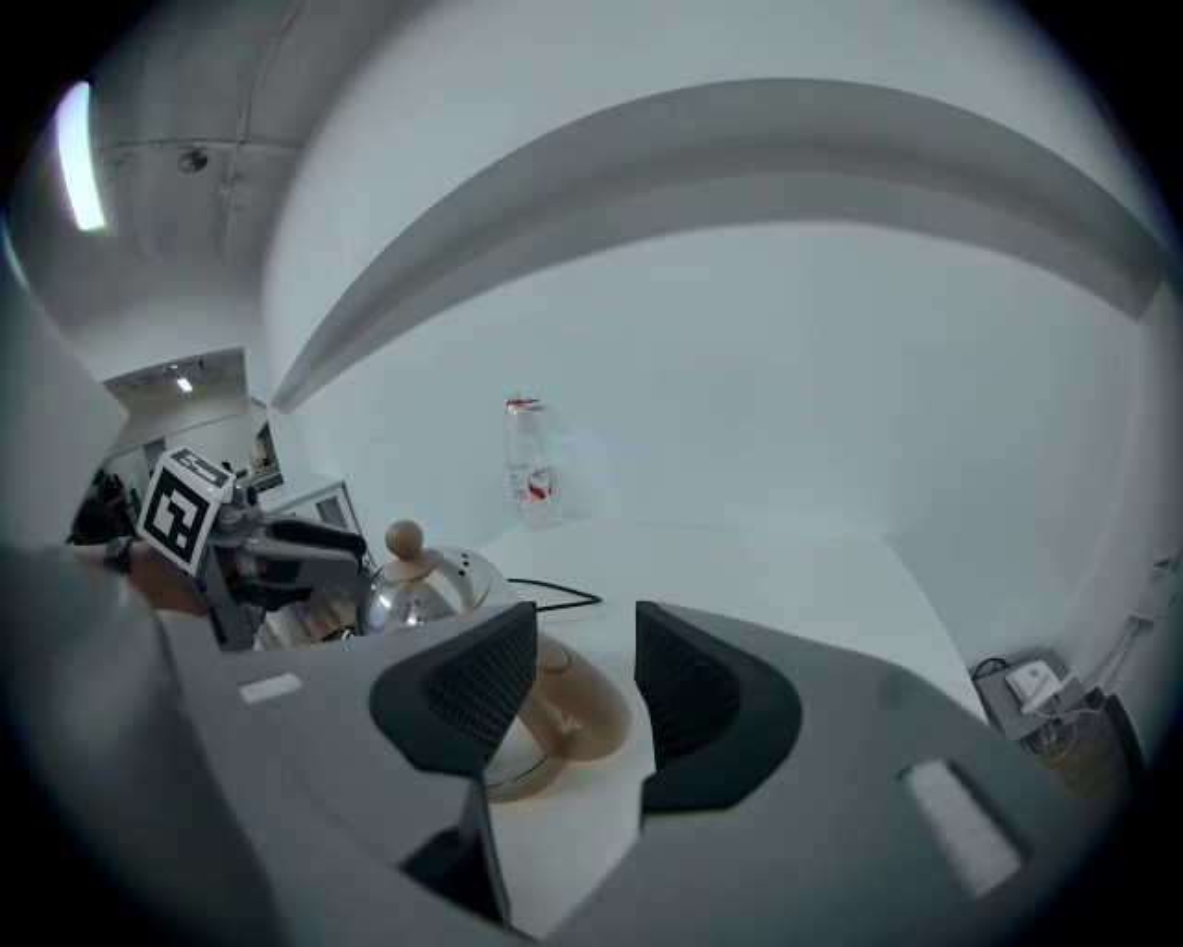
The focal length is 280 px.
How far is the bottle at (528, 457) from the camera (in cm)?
61.9
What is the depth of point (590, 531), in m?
0.588
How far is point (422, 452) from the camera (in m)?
0.862
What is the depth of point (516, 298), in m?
0.533
